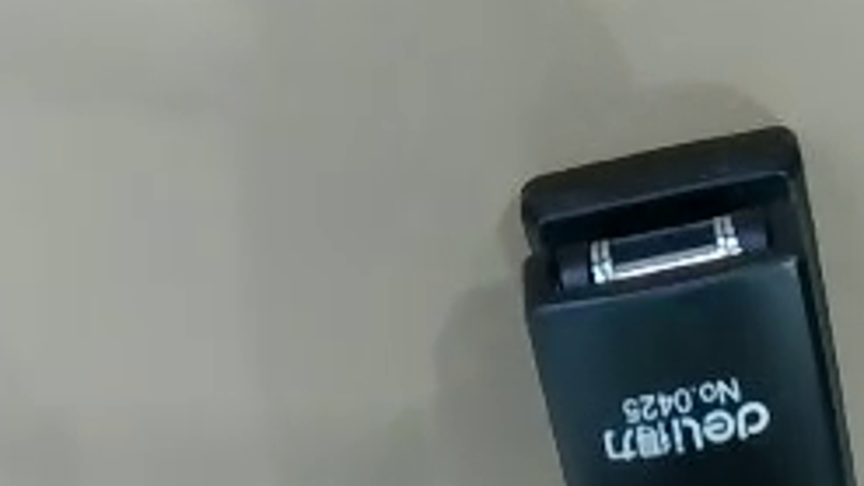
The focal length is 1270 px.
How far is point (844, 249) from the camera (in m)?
0.154
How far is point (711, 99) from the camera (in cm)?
14.4
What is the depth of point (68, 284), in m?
0.158
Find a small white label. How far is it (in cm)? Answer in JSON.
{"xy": [701, 414], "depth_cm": 11.8}
